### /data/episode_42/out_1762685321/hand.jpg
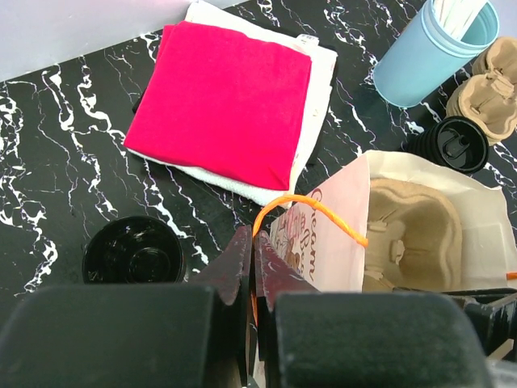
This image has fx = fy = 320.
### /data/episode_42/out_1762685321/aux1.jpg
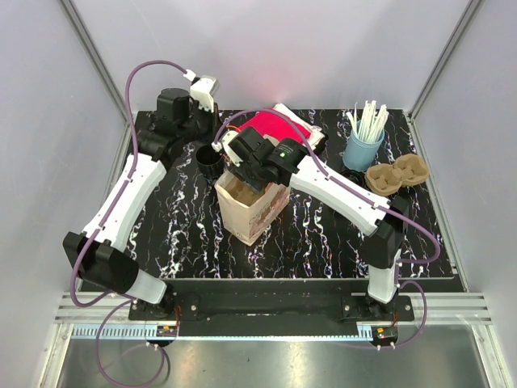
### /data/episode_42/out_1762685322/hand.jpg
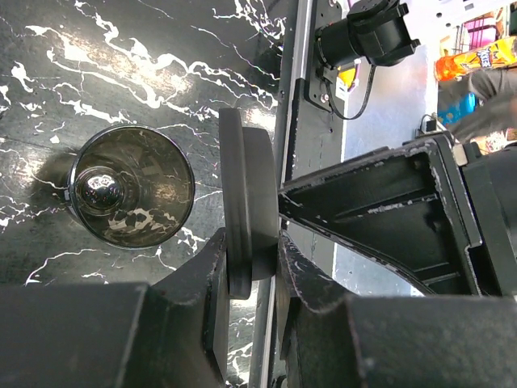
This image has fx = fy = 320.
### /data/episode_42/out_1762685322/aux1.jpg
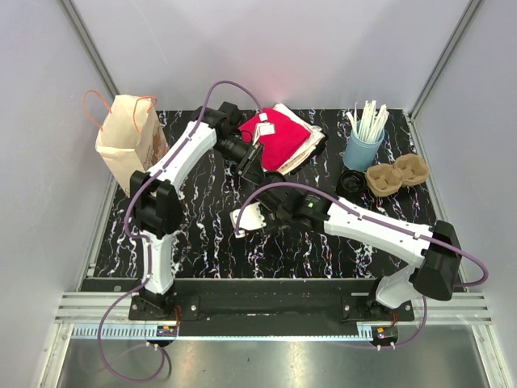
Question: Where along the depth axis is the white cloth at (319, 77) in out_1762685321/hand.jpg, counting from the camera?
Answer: Approximately 49.6 cm.

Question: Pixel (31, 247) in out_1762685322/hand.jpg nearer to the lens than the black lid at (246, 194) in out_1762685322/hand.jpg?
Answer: No.

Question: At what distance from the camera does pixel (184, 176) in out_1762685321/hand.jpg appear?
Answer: About 46.4 cm from the camera.

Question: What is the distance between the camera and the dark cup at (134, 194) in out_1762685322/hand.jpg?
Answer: Approximately 31.2 cm.

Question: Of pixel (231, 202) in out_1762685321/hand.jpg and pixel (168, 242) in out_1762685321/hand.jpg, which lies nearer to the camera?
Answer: The closer one is pixel (168, 242) in out_1762685321/hand.jpg.

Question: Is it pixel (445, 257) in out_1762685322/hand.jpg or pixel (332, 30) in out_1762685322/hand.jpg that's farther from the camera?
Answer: Pixel (332, 30) in out_1762685322/hand.jpg is further away.

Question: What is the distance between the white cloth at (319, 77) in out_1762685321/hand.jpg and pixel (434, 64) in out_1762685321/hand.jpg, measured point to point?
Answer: Around 16.7 cm.

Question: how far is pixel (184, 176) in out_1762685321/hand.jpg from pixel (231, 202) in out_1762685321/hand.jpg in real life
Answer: 7.9 cm

